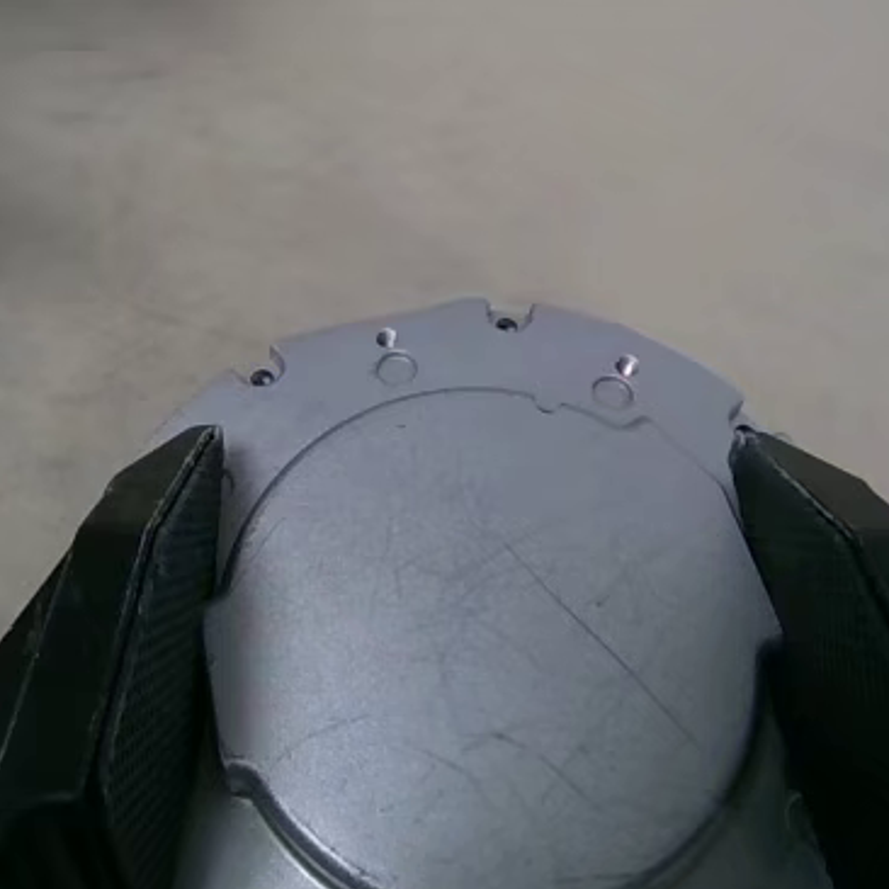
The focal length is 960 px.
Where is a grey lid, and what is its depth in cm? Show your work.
Pixel: (491, 625)
Edges: (209, 651), (749, 565)
Span in the image = sqrt((749 - 209)^2 + (651 - 565)^2) = 547 px
True span ≈ 5.2 cm
Distance = focal length * true span / span in the image = 960 * 5.2 / 547 = 9.1 cm
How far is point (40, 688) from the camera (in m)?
0.067
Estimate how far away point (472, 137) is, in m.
0.169
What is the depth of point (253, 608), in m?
0.090
